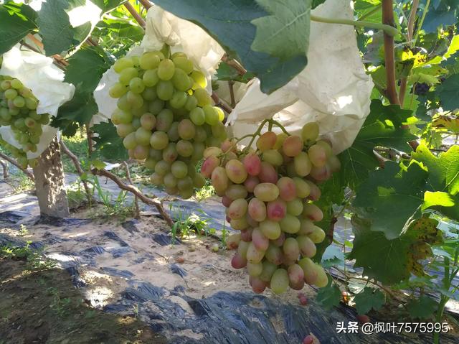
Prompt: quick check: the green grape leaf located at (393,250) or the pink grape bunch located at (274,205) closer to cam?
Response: The pink grape bunch is nearer.

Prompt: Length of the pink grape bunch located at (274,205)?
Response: Maybe 18cm.

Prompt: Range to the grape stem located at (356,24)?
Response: Close to 58cm.

